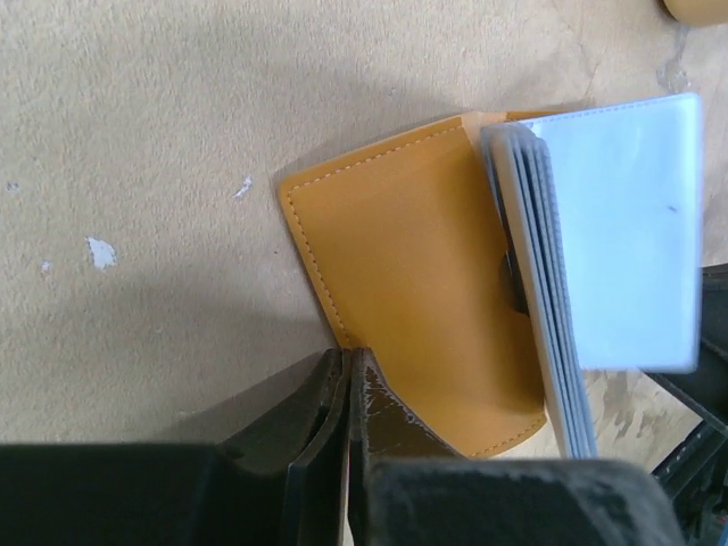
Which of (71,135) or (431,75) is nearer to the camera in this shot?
(71,135)

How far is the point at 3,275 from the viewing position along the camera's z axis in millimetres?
102

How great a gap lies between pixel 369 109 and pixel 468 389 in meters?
0.090

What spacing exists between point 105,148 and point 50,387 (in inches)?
2.15

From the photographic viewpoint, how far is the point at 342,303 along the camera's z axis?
142 mm

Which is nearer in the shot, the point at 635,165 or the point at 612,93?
the point at 635,165

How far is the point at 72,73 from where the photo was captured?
0.102 m

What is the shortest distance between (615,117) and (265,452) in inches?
4.98

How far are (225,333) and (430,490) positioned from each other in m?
0.109

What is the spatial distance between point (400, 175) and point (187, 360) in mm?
75

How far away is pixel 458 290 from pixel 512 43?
95mm

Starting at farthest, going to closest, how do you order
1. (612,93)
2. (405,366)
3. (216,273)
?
(612,93) → (405,366) → (216,273)

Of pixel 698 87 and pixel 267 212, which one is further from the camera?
pixel 698 87

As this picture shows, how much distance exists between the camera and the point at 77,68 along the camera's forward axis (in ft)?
0.337

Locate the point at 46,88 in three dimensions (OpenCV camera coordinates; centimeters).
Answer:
(-6.5, -3.8, 10.0)

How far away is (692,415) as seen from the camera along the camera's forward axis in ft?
1.116

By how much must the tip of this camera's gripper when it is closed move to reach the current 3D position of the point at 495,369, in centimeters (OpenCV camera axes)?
(4.5, 0.4, 0.5)

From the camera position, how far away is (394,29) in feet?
0.473

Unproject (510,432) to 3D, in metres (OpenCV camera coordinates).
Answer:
(0.048, 0.052, 0.158)

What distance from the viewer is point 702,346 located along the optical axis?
0.616 feet

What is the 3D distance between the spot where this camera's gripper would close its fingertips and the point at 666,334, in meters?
0.101

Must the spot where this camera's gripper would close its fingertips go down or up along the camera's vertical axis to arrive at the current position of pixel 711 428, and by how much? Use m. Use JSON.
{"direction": "down", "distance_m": 0.089}

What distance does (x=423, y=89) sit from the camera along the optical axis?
154 millimetres

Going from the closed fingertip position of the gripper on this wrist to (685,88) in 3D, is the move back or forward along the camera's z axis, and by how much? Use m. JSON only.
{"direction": "forward", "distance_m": 0.103}

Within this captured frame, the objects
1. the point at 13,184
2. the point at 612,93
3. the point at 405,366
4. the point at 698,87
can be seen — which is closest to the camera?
the point at 13,184

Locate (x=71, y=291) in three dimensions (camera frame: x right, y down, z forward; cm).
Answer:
(-6.5, 0.4, 10.9)

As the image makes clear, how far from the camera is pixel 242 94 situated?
12.3 cm
